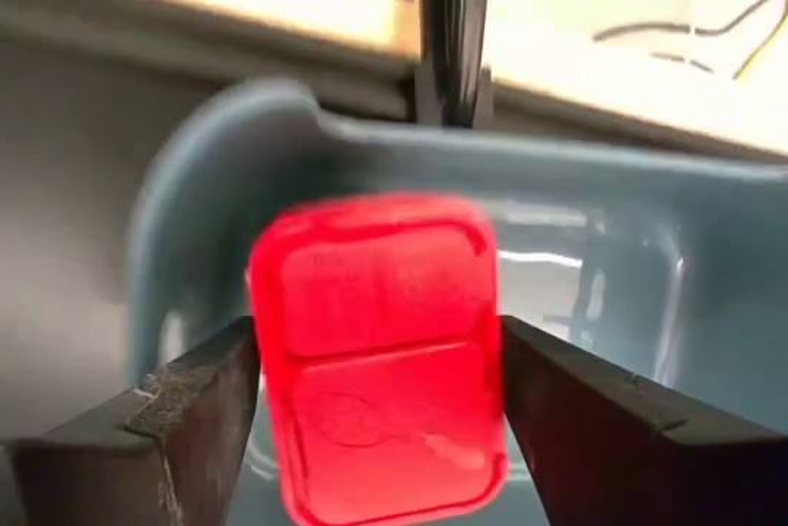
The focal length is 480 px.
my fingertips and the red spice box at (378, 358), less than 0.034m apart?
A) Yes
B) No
A) Yes
